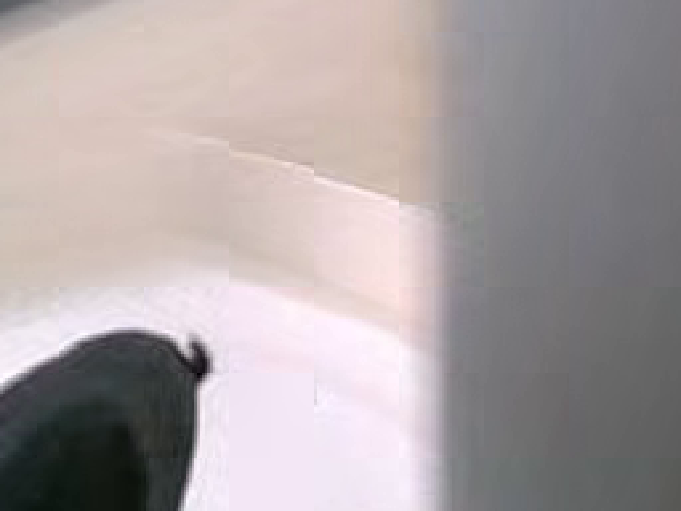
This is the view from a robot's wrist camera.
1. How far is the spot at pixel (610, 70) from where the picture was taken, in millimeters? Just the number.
74
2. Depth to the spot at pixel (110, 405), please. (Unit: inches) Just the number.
3.4
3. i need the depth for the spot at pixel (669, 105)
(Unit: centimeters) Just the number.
7.1
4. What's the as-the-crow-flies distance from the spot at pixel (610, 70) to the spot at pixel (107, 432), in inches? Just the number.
1.8
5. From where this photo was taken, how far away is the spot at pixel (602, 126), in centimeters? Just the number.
7.6
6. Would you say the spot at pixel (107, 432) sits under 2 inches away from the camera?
no
